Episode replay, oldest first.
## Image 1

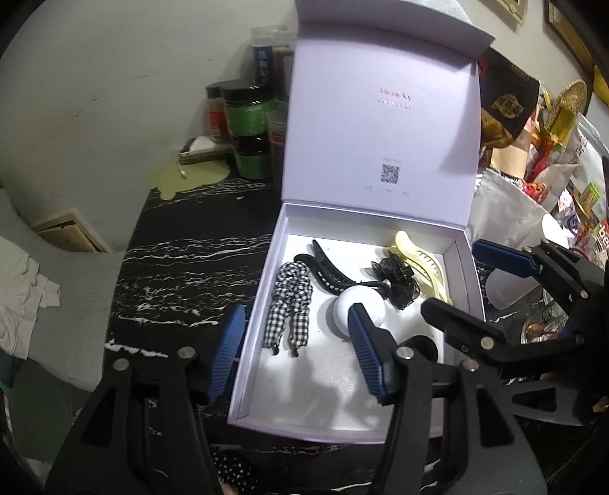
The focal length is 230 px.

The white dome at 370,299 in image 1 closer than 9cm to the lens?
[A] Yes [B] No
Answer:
[B] No
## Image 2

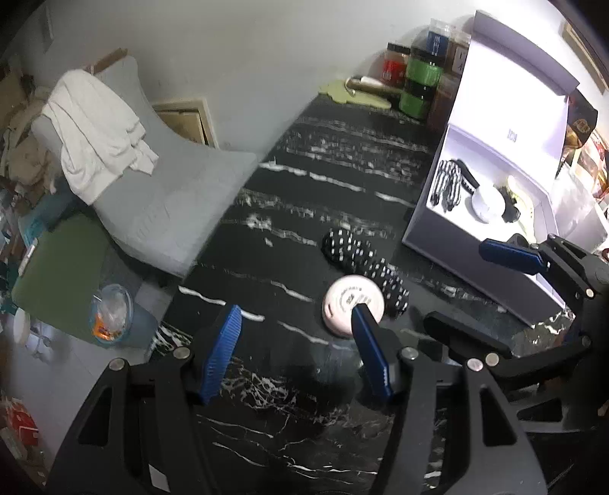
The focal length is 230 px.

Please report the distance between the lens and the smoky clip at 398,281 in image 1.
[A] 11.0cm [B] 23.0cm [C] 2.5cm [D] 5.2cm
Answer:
[B] 23.0cm
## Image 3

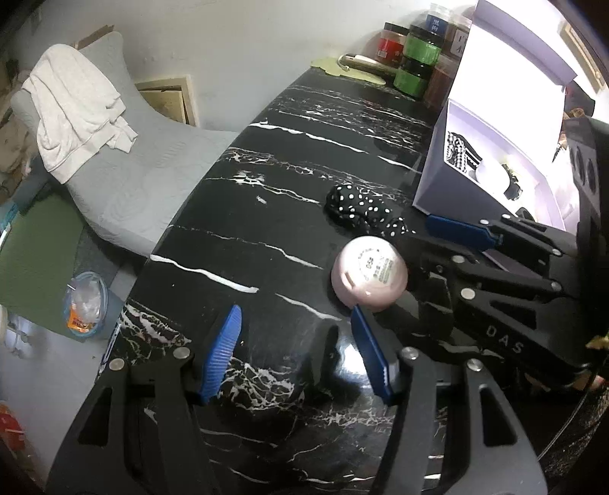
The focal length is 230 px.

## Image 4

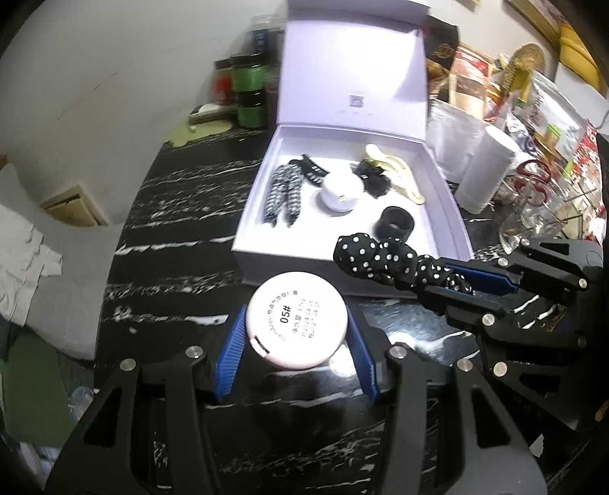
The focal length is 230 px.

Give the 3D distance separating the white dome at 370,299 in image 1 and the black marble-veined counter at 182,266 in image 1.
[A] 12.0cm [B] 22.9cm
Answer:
[B] 22.9cm
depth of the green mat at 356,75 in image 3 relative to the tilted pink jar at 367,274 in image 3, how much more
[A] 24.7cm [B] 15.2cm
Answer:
[A] 24.7cm
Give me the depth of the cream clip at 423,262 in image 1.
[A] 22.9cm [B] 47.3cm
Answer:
[A] 22.9cm
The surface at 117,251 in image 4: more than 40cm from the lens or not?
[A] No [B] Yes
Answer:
[A] No
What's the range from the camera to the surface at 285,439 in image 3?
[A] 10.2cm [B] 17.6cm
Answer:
[A] 10.2cm
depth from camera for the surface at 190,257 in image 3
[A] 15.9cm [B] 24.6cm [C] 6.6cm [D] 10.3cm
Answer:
[A] 15.9cm
